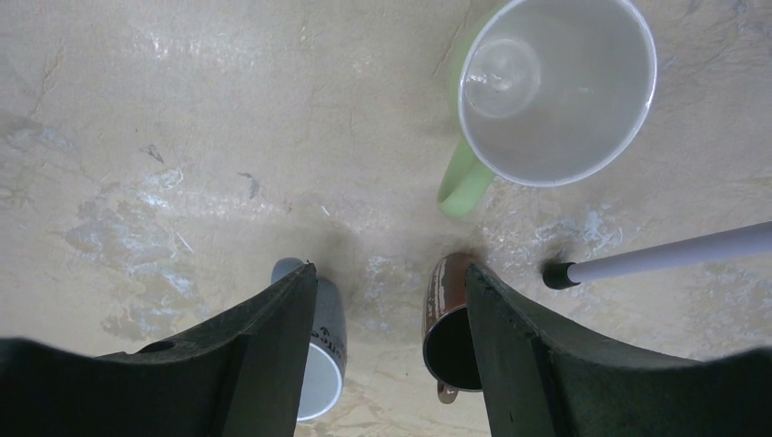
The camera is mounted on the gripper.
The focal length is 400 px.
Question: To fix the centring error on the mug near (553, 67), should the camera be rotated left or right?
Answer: Right.

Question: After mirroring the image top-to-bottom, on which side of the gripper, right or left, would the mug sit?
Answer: Right.

